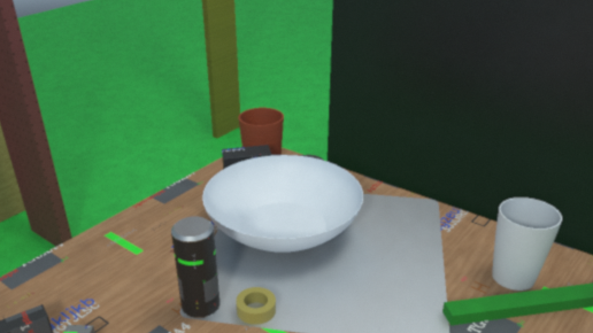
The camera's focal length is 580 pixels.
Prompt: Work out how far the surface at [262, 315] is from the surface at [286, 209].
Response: ~11 in.

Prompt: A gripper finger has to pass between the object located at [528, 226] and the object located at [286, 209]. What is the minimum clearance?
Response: ~7 in.

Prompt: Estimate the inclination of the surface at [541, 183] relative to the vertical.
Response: ~0 degrees.

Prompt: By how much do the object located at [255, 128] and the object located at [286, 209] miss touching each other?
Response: ~3 in.

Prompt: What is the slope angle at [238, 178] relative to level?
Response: ~55 degrees.

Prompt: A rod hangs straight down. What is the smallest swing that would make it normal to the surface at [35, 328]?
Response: ~89 degrees.

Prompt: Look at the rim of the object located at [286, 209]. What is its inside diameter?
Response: ~10 in.

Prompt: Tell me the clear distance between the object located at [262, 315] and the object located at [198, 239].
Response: ~1 in.

